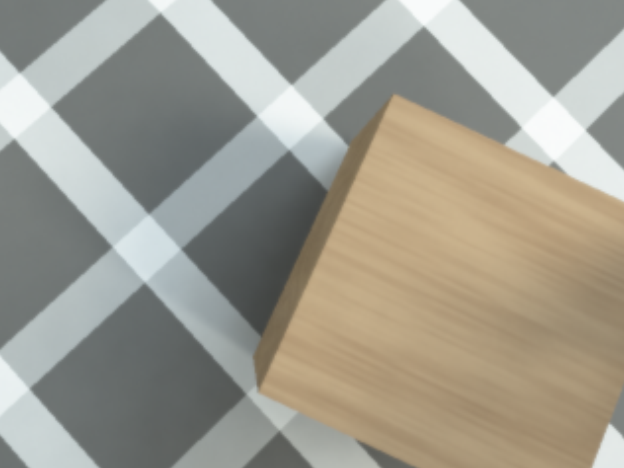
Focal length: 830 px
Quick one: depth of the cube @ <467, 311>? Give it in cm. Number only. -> 11.5
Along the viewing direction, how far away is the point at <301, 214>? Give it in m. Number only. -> 0.159
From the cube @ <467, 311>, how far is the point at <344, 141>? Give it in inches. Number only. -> 2.2
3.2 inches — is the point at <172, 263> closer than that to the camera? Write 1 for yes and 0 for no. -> 0
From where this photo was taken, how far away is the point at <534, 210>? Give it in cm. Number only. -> 11.7
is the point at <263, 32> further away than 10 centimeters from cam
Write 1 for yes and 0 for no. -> 1
